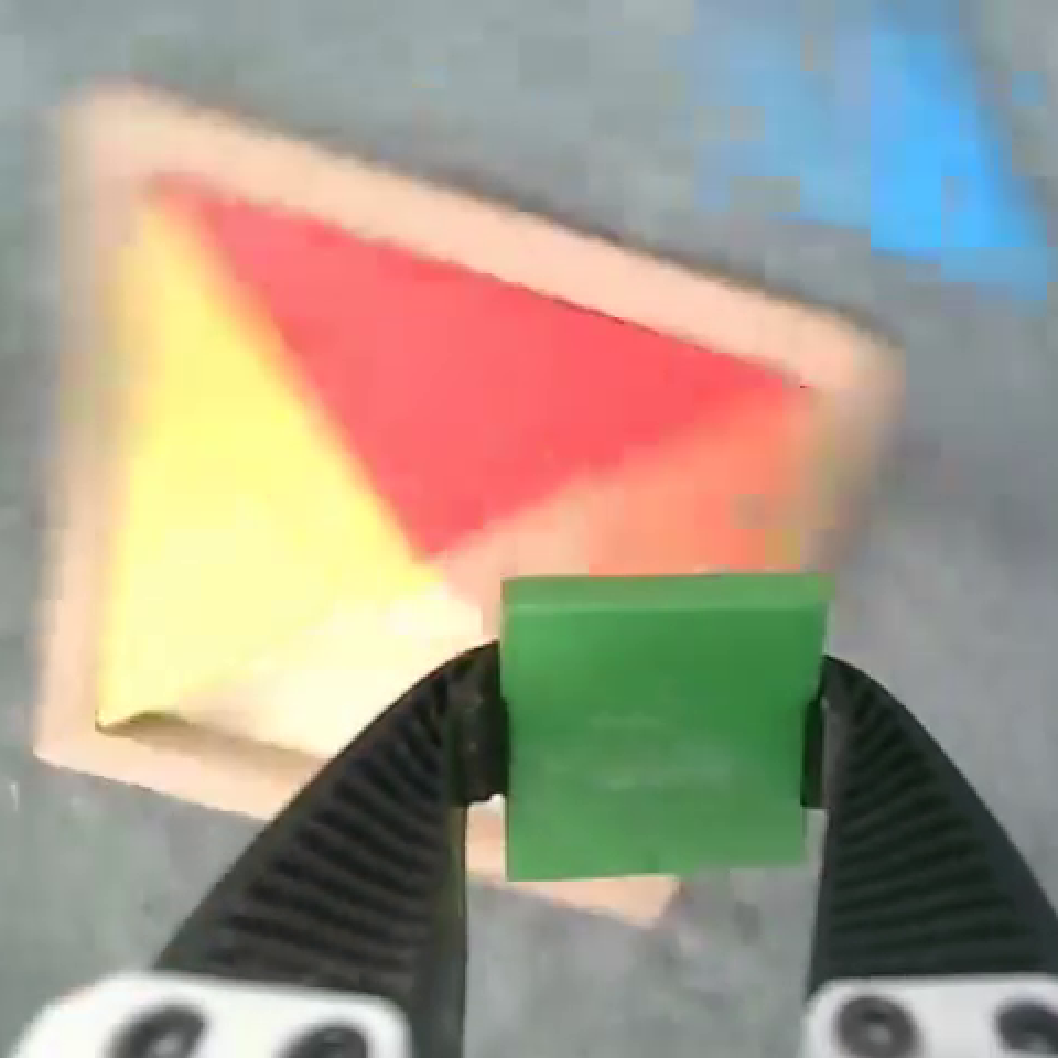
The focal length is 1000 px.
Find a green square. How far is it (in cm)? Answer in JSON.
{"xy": [655, 662], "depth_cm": 12.2}
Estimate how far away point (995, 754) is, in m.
0.205
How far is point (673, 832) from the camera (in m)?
0.129
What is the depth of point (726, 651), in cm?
12.2
